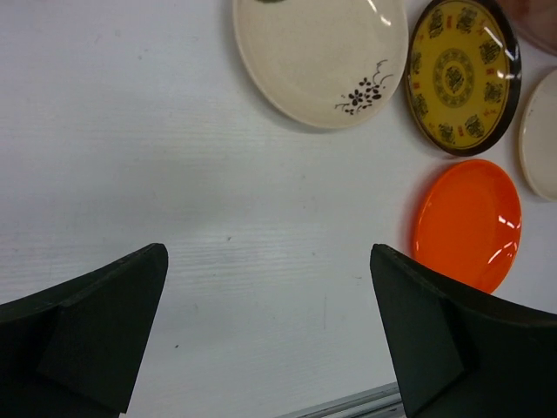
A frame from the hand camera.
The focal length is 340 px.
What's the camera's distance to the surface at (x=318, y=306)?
0.295 m from the camera.

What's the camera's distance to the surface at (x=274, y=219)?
0.269 m from the camera.

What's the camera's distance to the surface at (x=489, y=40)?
0.330 m from the camera.

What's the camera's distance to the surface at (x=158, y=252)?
0.143 m from the camera.

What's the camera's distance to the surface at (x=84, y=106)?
0.210 m from the camera.

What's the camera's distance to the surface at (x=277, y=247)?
0.273 m from the camera.

